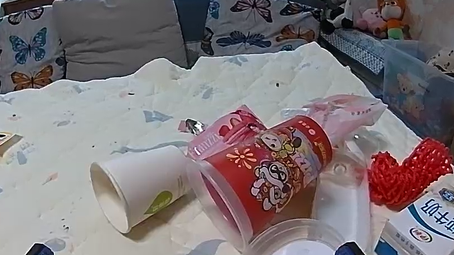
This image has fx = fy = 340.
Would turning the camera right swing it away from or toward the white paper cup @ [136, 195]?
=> away from
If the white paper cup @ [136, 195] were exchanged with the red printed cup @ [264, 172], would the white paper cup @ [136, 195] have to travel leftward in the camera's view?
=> no
